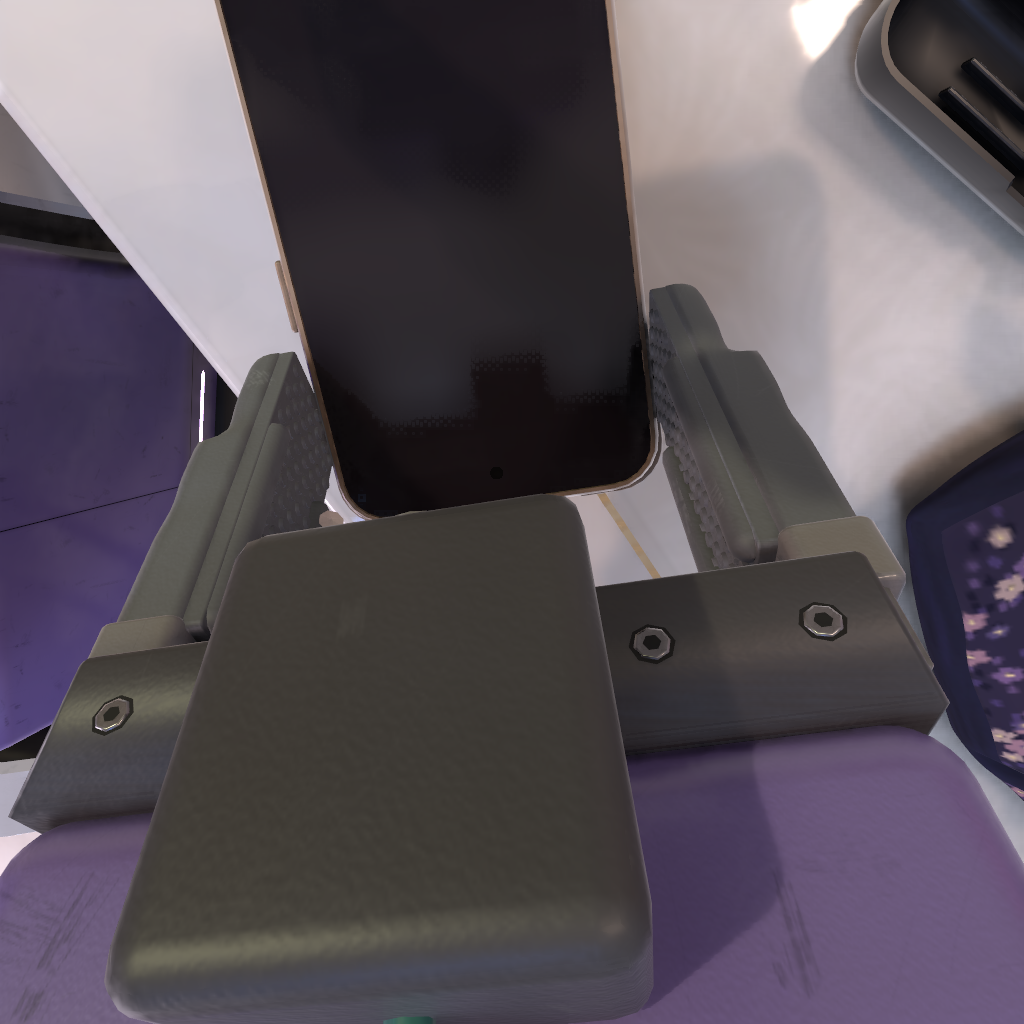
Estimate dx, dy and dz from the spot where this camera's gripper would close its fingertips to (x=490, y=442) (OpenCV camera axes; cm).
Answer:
(0.2, 1.7, 0.2)

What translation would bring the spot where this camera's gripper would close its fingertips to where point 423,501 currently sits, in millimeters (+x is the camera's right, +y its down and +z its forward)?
(-14, 31, 7)

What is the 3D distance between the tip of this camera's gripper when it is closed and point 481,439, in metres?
0.02

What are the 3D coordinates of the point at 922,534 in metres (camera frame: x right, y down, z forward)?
(0.154, 0.008, 0.244)

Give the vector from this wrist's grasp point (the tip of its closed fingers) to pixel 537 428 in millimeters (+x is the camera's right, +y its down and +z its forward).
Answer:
(14, 13, 0)

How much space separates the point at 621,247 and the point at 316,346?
72 mm

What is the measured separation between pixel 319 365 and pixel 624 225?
0.247ft

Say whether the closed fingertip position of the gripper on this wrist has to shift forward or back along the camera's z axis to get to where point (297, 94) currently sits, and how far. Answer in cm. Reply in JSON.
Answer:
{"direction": "back", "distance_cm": 2.0}

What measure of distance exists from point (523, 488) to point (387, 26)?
100 mm

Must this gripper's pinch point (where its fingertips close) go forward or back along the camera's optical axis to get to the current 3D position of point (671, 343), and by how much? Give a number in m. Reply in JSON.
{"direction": "back", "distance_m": 0.028}

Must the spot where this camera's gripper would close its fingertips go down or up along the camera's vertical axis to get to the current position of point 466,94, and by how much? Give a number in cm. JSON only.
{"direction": "up", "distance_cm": 5.2}

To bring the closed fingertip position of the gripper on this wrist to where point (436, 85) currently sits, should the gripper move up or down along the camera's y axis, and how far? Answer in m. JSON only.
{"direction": "up", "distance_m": 0.054}

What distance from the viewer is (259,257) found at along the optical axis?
0.805ft

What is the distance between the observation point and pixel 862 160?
0.23 meters

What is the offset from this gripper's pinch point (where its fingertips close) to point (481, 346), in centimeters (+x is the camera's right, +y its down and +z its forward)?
(0.1, -0.5, -0.5)

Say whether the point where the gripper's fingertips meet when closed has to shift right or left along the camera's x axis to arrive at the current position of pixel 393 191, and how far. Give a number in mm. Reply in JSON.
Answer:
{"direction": "left", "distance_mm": 18}

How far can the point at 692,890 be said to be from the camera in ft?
0.17

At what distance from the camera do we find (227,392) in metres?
0.58

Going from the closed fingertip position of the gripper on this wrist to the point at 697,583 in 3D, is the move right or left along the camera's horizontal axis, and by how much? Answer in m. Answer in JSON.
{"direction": "right", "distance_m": 0.029}

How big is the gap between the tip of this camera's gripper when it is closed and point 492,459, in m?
0.02
